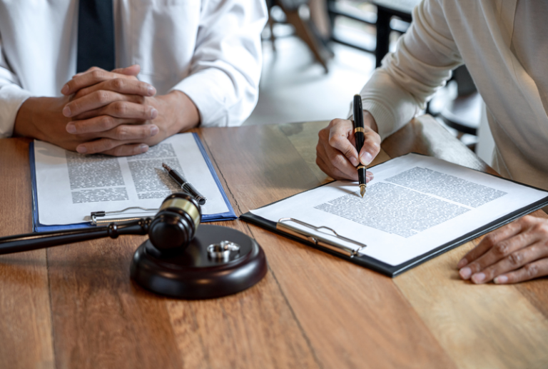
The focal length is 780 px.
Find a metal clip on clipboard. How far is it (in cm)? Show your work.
Position in the image: (319, 238)
Edge pixels: (277, 223), (359, 250)
Size in pixels = sqrt((359 - 277)**2 + (250 - 223)**2) = 86 px
Physical size ~ 9.5 cm
Depth = focal length * physical size / size in pixels = 780 * 9.5 / 86 = 86.2 cm
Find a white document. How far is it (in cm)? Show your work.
Position in the image: (118, 180)
Edge pixels: (37, 188), (211, 175)
Size in pixels = sqrt((211 - 37)**2 + (188 - 175)**2) = 174 px
Physical size ~ 22.2 cm
Depth = focal length * physical size / size in pixels = 780 * 22.2 / 174 = 99.5 cm
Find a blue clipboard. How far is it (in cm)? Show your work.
Position in the image: (87, 224)
Edge pixels: (33, 203), (225, 193)
Size in pixels = sqrt((225 - 33)**2 + (203 - 193)**2) = 192 px
Physical size ~ 22.5 cm
Depth = focal length * physical size / size in pixels = 780 * 22.5 / 192 = 91.4 cm
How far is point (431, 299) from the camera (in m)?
0.771
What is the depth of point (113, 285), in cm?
78.7
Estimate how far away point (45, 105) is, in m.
1.123
